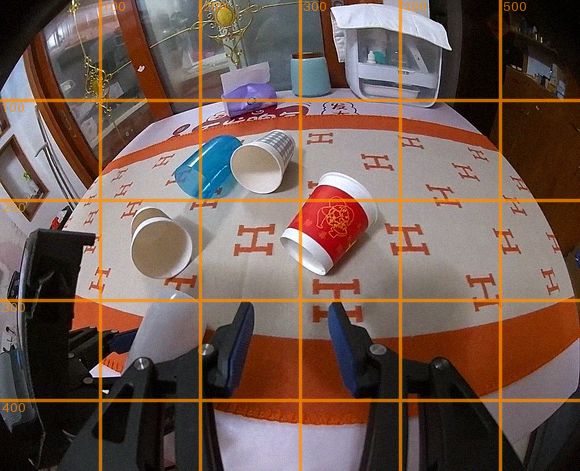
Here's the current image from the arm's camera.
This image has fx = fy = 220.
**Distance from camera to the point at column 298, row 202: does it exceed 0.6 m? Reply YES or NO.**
NO.

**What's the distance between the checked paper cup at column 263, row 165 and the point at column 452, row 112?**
0.632 m.

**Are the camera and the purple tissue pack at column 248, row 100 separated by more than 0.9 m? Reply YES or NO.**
NO.

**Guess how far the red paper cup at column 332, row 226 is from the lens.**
0.177 m.

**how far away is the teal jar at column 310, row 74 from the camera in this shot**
0.456 m.

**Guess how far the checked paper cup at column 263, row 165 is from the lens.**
0.265 m.

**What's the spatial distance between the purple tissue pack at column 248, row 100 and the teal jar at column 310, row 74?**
0.182 m.

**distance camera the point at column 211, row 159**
0.271 m.

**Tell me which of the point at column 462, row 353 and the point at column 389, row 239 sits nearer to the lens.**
The point at column 462, row 353.

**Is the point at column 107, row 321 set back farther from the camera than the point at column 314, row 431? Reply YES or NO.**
YES.

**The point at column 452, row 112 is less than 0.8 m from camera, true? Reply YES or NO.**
YES.

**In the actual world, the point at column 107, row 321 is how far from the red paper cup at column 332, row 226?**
0.300 m.

